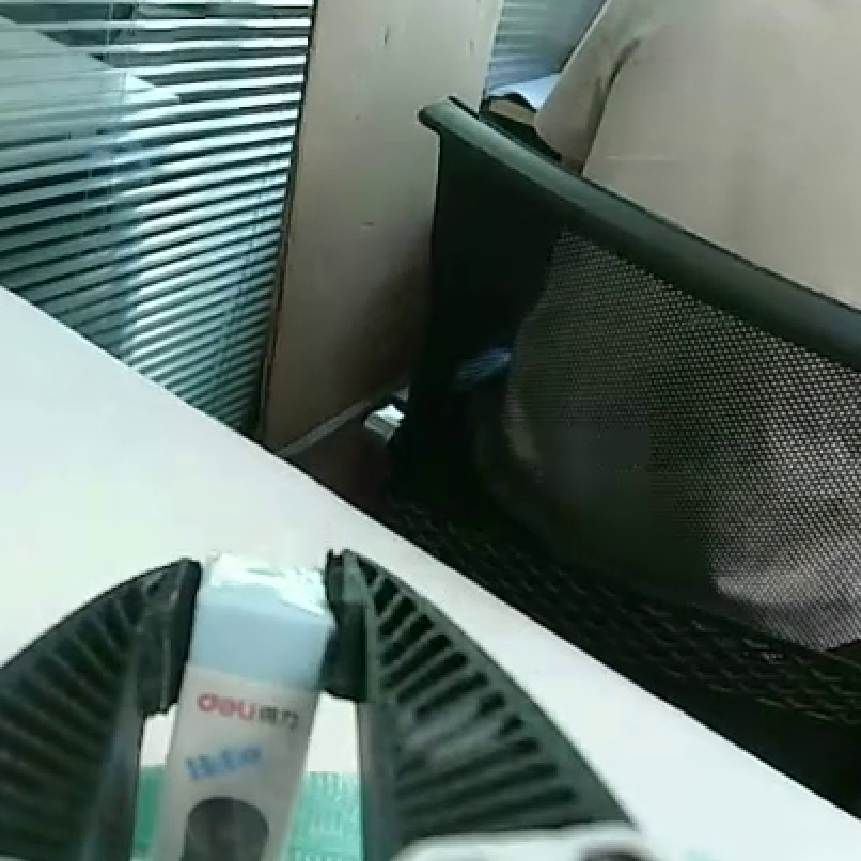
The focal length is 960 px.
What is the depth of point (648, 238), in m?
0.528
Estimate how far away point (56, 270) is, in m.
1.017
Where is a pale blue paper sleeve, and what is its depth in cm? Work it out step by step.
Position in the image: (242, 763)
Edge pixels: (169, 745), (304, 770)
Size in pixels = sqrt((304 - 169)**2 + (770 - 745)**2) = 137 px
Real size ~ 1.8 cm
Distance from the camera = focal length * real size / size in pixels = 960 * 1.8 / 137 = 12.6 cm
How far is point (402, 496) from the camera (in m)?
0.801
